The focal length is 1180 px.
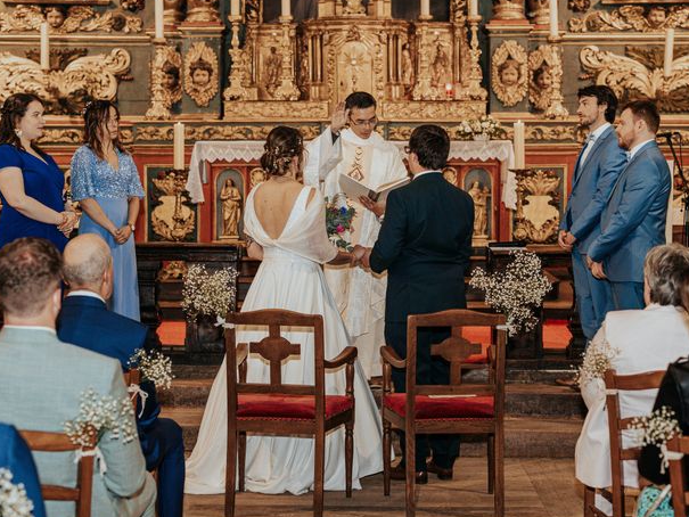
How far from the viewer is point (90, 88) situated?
11.2 meters

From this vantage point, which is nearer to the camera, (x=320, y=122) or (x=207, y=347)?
(x=207, y=347)

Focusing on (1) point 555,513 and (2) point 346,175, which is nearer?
(1) point 555,513

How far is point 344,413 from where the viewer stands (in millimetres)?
5670

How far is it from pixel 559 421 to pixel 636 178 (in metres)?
1.59

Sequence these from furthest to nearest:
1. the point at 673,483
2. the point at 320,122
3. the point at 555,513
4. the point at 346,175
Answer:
the point at 320,122, the point at 346,175, the point at 555,513, the point at 673,483

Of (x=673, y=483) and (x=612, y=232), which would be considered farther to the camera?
(x=612, y=232)

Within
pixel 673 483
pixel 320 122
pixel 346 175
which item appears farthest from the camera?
pixel 320 122

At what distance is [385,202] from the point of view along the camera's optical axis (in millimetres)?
6798

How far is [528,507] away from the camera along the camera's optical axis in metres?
5.79

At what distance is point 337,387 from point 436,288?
0.75 m

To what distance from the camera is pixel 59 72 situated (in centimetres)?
1117

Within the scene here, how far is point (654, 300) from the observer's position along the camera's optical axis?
4.56m

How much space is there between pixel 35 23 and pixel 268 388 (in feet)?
22.8

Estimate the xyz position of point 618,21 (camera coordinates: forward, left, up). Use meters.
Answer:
(11.17, -2.60, 2.25)

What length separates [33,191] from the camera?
21.2 ft

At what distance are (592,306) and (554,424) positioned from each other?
73 cm

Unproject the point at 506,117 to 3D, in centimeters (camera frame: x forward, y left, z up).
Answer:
(1073, -147, 128)

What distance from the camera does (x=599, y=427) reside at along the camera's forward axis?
15.1 ft

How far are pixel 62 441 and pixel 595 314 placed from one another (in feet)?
13.8

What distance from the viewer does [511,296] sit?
255 inches

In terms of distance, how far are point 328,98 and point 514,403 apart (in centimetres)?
444

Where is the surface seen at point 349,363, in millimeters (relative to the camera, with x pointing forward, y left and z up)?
(5775, -22, -516)
